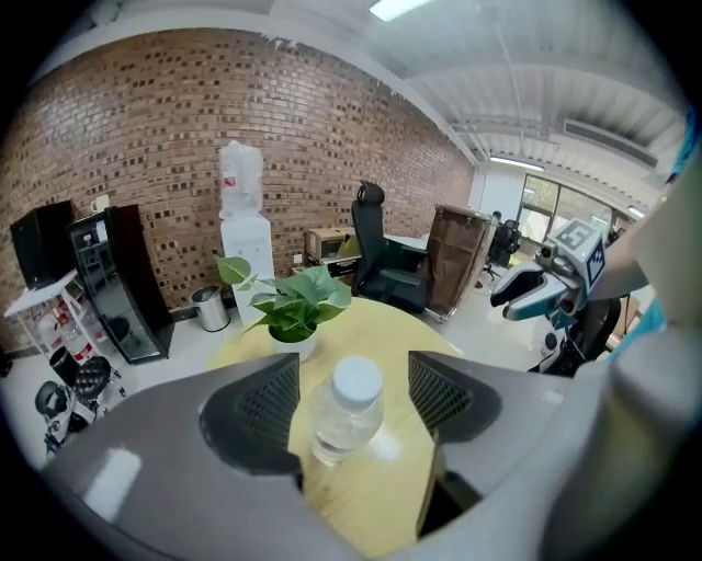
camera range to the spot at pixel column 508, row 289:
20.6 cm
